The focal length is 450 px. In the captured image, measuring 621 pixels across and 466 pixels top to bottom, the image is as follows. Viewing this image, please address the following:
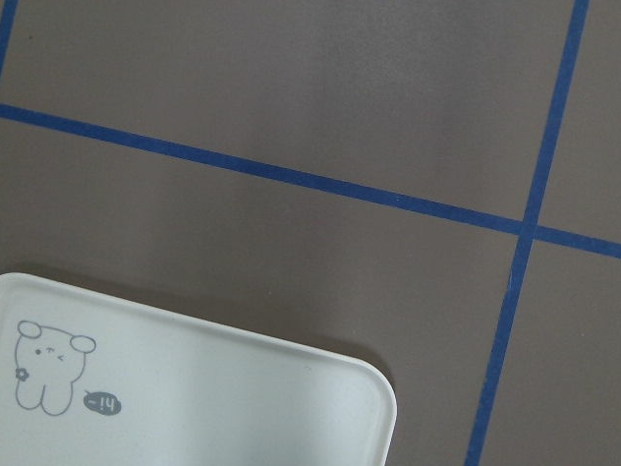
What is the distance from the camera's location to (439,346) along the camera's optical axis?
1.049 ft

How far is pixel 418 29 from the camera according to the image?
0.32 metres

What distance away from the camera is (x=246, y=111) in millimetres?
325

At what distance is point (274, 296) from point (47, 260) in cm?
16.9

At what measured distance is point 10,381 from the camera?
330 mm

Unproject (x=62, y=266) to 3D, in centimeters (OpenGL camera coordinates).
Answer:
(-18.2, -2.5, -33.2)

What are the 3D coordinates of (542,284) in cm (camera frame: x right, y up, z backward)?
(16.2, -3.6, -31.6)

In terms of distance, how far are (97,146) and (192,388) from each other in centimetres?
18.8

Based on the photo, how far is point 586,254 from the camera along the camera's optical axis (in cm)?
31.4

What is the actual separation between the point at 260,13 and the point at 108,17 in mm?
112

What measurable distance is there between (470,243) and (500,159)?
0.204ft

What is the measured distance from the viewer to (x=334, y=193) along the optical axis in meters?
0.32

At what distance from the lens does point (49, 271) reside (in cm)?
33.2

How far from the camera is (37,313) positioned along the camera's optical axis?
1.078 feet

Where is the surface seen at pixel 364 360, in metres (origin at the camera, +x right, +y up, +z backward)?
(0.038, -0.090, -0.322)

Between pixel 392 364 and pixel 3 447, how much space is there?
29.1 cm

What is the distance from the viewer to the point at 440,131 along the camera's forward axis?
12.53 inches

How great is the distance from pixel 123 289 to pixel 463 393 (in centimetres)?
25.4
